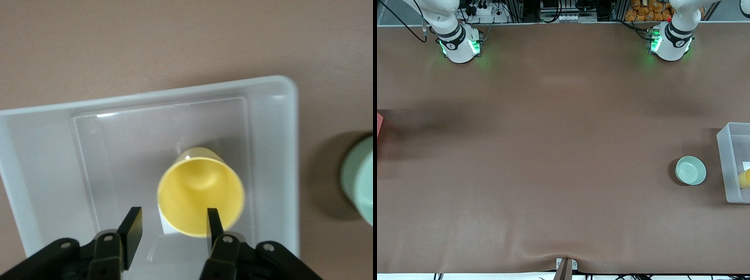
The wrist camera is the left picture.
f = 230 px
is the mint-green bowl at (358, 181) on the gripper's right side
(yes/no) Yes
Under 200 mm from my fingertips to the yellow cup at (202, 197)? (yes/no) Yes
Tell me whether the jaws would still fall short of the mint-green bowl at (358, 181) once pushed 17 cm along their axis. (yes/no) No
